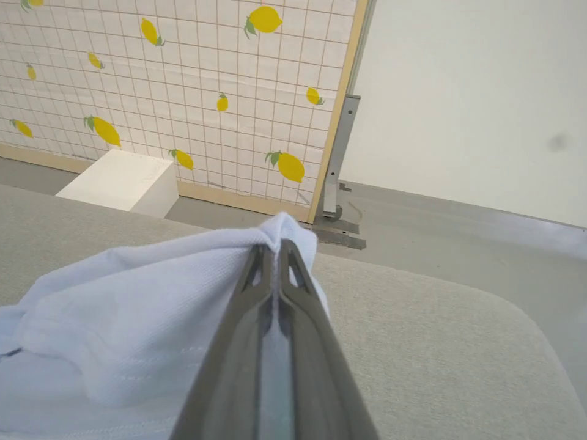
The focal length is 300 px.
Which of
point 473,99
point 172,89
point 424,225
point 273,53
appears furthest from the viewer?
point 424,225

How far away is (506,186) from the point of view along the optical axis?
1006 millimetres

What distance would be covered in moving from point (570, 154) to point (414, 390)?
38.12 inches

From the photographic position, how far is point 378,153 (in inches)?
39.21

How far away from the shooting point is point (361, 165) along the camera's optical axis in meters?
1.033

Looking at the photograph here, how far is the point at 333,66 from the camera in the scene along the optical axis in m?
0.680

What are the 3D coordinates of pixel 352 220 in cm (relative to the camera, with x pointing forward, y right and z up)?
(103.2, 19.6, -0.3)

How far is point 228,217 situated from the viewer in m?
0.978

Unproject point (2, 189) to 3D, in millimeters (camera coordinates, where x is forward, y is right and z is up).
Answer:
(437, -473, 49)

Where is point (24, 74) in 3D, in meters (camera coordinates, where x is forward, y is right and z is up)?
(0.792, -0.792, 0.431)

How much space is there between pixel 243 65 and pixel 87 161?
26.55 inches

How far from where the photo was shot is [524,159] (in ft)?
3.080

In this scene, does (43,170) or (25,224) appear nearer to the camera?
(25,224)

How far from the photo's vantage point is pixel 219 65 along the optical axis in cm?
71.1

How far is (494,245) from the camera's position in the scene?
1067 millimetres

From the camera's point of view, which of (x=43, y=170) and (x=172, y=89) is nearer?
(x=172, y=89)

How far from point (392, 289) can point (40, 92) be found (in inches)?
43.21

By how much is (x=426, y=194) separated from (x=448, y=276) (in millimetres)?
291

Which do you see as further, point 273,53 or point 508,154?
point 508,154

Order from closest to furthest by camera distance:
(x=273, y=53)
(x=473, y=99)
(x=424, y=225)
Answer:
1. (x=273, y=53)
2. (x=473, y=99)
3. (x=424, y=225)

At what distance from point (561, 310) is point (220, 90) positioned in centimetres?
113.5

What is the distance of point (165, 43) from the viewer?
69.3 cm

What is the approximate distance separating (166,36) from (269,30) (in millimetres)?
253
